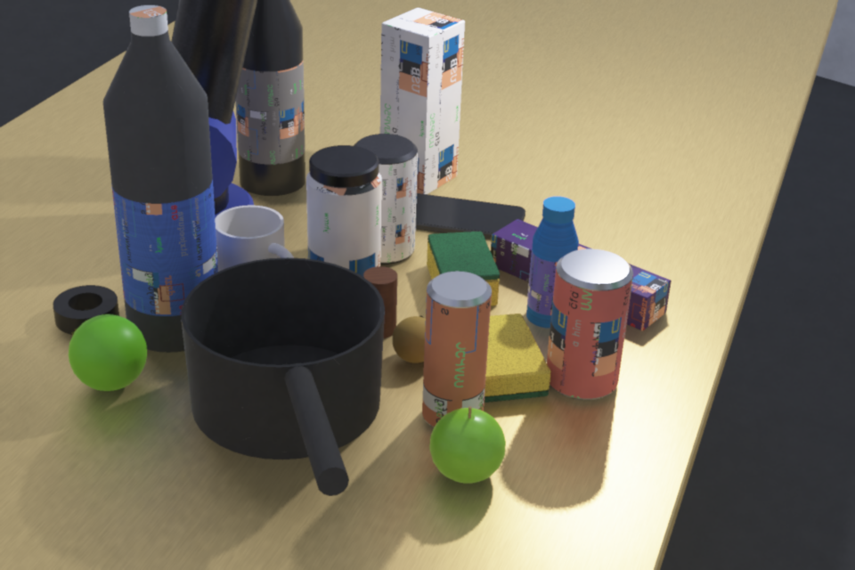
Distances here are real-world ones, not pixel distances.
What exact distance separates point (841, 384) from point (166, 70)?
5.049 feet

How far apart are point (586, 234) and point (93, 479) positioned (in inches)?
24.17

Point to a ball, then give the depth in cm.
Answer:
[107, 353], 108.4 cm

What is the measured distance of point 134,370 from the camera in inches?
43.39

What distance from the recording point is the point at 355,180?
1.18 metres

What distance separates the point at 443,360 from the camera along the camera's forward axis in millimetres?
1048

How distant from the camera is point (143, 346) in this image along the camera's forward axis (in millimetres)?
1112

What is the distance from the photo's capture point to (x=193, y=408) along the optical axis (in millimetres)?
1084

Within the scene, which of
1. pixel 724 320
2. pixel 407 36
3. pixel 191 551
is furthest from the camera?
pixel 407 36

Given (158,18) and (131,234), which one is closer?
(158,18)

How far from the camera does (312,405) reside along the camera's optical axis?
0.94m

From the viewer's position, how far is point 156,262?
1127 mm

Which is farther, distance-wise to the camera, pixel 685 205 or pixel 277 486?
pixel 685 205

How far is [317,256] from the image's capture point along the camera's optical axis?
122.5 cm

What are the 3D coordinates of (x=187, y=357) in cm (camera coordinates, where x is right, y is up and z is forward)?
(-19.9, -6.0, 105.7)

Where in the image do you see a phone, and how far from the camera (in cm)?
(463, 215), 140.6 cm

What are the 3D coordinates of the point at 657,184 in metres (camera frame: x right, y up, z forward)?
(0.271, 0.118, 1.503)

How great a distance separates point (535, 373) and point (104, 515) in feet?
1.26

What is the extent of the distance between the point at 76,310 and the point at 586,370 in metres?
0.48
